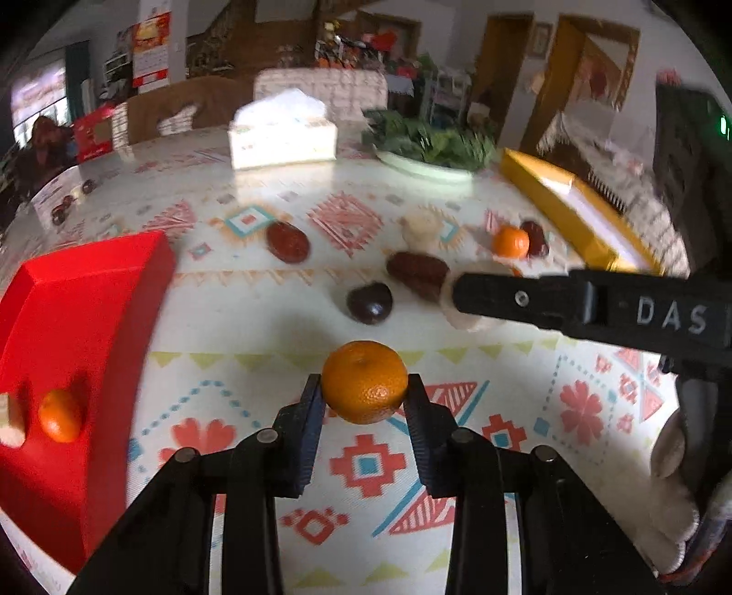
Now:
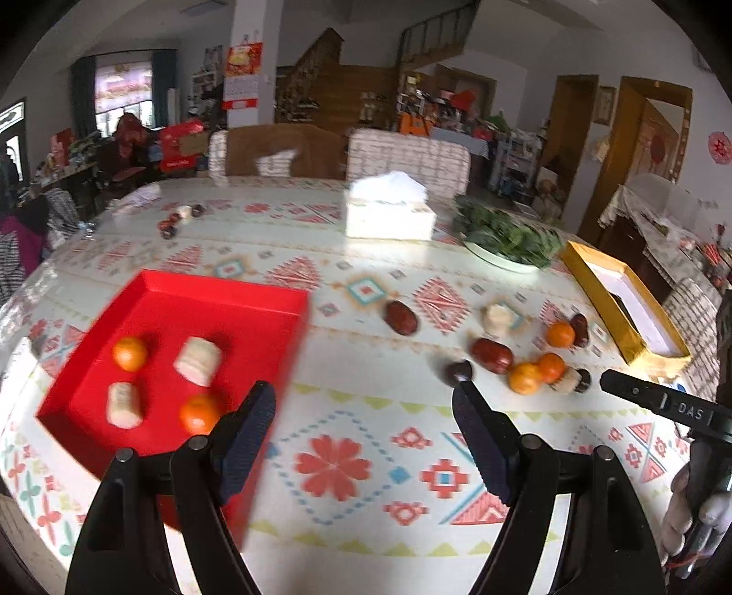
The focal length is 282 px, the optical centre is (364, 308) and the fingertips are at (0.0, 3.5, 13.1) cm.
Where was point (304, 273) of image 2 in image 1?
[179, 217]
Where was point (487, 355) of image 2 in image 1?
[412, 273]
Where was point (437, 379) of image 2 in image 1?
[339, 314]
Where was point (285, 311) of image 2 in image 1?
[137, 264]
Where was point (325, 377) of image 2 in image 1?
[188, 337]
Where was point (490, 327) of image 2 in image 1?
[413, 240]
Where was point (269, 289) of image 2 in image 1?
[121, 242]
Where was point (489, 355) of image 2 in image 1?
[414, 274]
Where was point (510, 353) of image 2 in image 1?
[444, 266]
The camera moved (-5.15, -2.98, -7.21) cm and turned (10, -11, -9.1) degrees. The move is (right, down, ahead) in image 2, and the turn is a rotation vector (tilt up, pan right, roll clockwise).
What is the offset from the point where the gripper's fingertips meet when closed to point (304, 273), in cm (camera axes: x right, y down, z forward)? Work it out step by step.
Match in image 1: (179, 217)
Lens distortion: too large to triangulate
Estimated depth ≈ 35.4 cm
Right of the camera ≈ -7.7 cm
Down from the camera ≈ -4.5 cm
From the fingertips = (right, down, depth) - fingertips = (-7.7, -4.5, 35.4) - (0.0, 3.5, 13.1) = (-7.7, -8.0, 22.3) cm
Would the fingertips close on that exact spot? no
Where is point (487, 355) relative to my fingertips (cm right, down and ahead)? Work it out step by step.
Match in image 1: (412, 273)
Lens distortion: too large to triangulate
Estimated depth ≈ 25.2 cm
Right of the camera ≈ 11.9 cm
Down from the camera ≈ 4.5 cm
From the fingertips = (right, down, depth) - fingertips = (11.9, 4.5, 25.2) - (0.0, 3.5, 13.1) = (11.9, 1.0, 12.1) cm
Would the fingertips close on that exact spot? no
